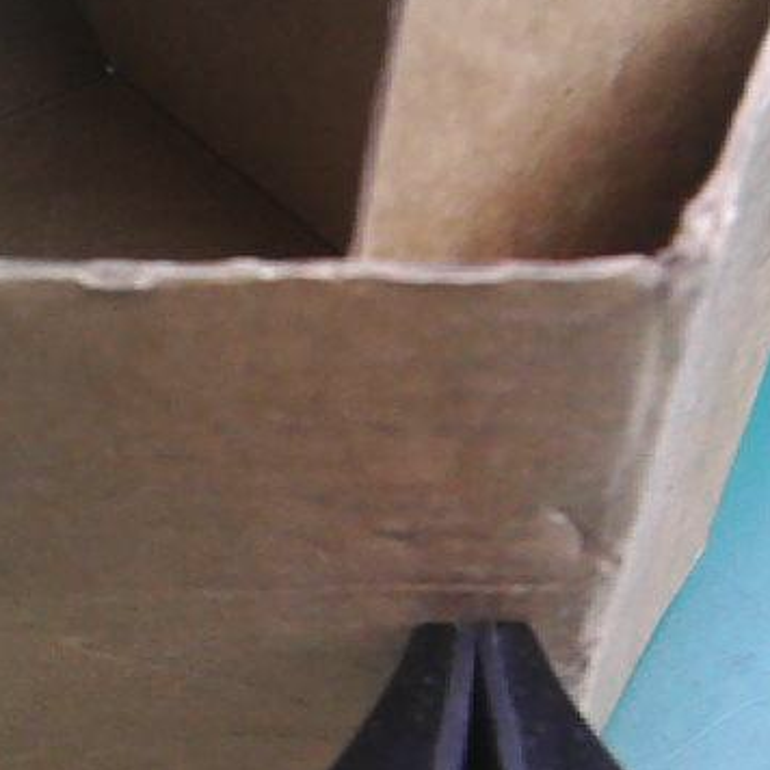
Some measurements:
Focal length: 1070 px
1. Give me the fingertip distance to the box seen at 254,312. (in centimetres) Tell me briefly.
From the fingertips, the distance to the box seen at 254,312 comes to 5.6 centimetres.
